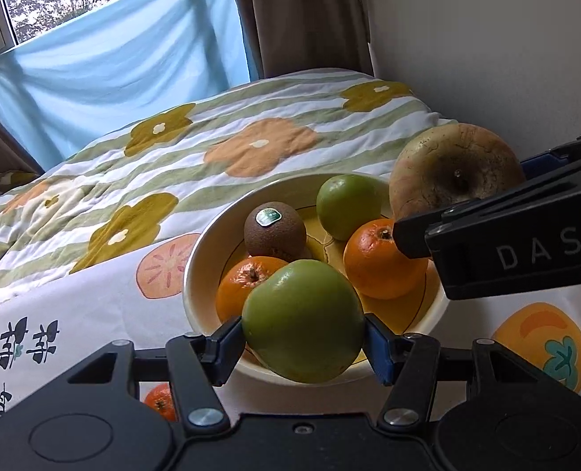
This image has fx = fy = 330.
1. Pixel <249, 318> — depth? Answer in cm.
Somewhere near 13.1 cm.
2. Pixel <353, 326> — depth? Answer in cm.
Somewhere near 12.6 cm.
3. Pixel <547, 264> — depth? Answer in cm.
Somewhere near 5.5 cm.
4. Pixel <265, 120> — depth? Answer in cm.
Somewhere near 92.7 cm.
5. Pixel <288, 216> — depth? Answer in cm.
Somewhere near 25.8 cm.
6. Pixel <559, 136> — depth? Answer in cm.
Somewhere near 56.7 cm.
